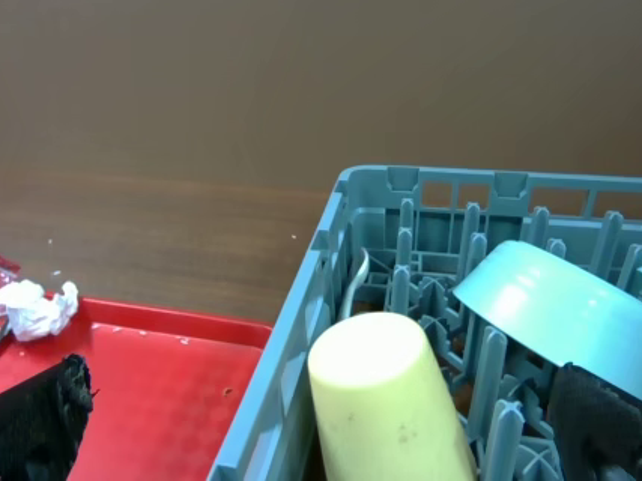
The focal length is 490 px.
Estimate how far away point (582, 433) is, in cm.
8.4
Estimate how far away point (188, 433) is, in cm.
30.9
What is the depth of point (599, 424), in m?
0.079
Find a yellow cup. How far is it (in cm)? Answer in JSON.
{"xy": [388, 423], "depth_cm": 20.6}
